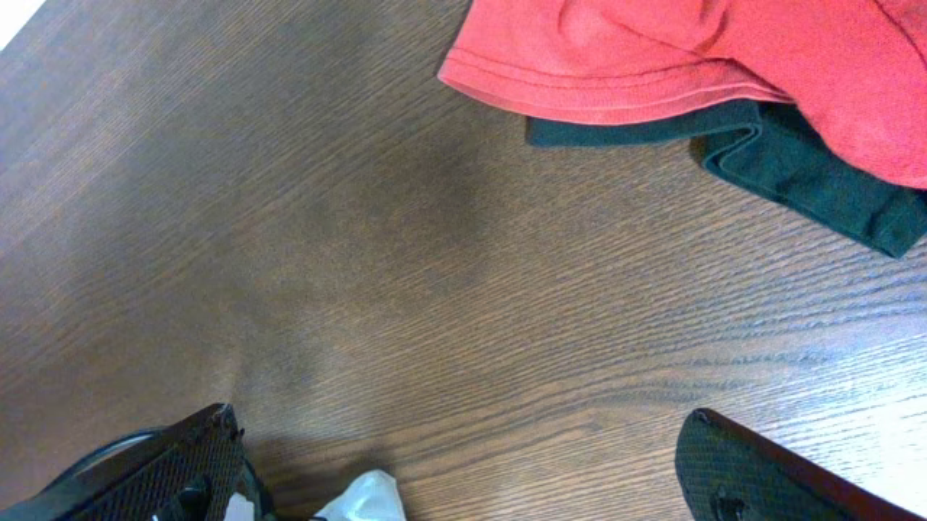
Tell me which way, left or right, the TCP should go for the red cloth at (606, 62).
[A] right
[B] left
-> A
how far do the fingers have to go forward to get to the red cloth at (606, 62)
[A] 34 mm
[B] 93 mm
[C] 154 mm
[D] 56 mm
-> C
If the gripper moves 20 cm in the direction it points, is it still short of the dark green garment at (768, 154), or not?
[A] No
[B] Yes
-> A
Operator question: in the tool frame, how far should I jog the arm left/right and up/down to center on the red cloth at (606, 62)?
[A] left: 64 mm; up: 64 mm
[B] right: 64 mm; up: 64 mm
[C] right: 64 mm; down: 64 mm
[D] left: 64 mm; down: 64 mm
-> B
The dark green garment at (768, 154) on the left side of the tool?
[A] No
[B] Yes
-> A
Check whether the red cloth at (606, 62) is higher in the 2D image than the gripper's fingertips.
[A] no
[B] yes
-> B
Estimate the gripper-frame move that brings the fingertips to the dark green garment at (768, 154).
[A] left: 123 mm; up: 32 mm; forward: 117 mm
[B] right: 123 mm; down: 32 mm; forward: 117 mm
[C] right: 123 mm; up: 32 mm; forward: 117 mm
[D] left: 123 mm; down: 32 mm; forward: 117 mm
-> C
